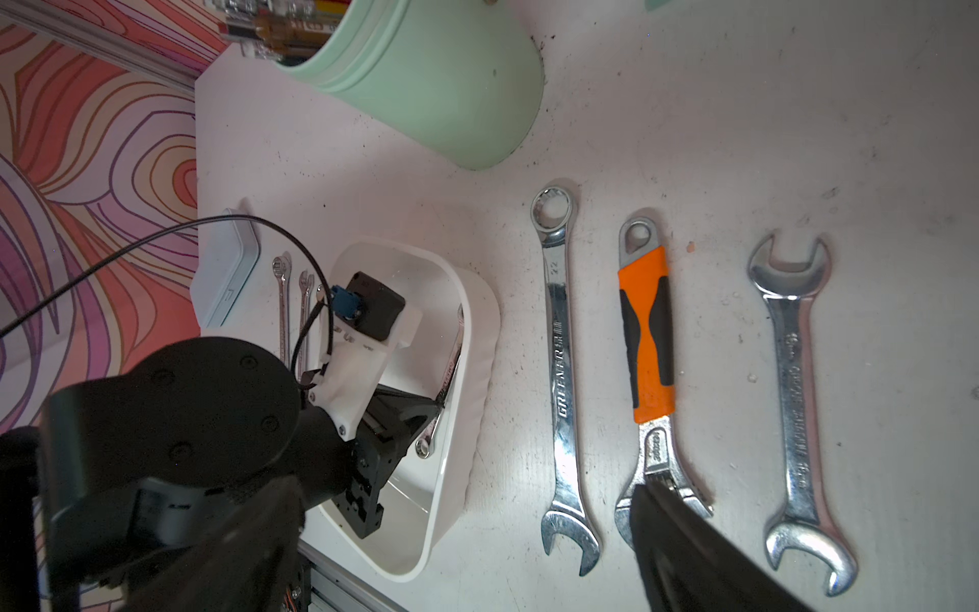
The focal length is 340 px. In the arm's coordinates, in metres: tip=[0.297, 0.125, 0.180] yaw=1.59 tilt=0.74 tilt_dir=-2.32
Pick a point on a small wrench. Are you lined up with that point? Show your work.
Small wrench: pixel (644, 273)
Going straight down, the gripper lands at: (614, 390)
Offset right in the image ≈ 0.020 m
Offset up in the image ≈ 0.075 m
Image right, in the arm's axes = (cos(yaw), sin(yaw)) = (cos(1.59), sin(1.59)) = (-0.019, 1.000)
Image up, in the arm's axes = (-sin(yaw), cos(yaw)) = (-1.000, -0.019)
Move = offset right * image right + offset up * image up = 0.020 * (-0.019, 1.000) + 0.075 * (-1.000, -0.019) = (-0.075, 0.019) m
New position = tip + move = (0.297, 0.125) + (-0.075, 0.019) = (0.222, 0.144) m
Length of the move = sqrt((-0.075)^2 + 0.019^2) = 0.077 m
Lined up (within 0.02 m)? 0.077 >= 0.02, so no
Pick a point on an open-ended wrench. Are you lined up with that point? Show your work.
Open-ended wrench: pixel (566, 519)
Going straight down, the gripper lands at: (614, 390)
Offset right in the image ≈ -0.034 m
Offset up in the image ≈ -0.092 m
Image right, in the arm's axes = (cos(yaw), sin(yaw)) = (cos(1.59), sin(1.59)) = (-0.019, 1.000)
Image up, in the arm's axes = (-sin(yaw), cos(yaw)) = (-1.000, -0.019)
Move = offset right * image right + offset up * image up = -0.034 * (-0.019, 1.000) + (-0.092) * (-1.000, -0.019) = (0.093, -0.032) m
New position = tip + move = (0.297, 0.125) + (0.093, -0.032) = (0.390, 0.093) m
Length of the move = sqrt(0.093^2 + (-0.032)^2) = 0.098 m
Lined up (within 0.02 m)? 0.098 >= 0.02, so no
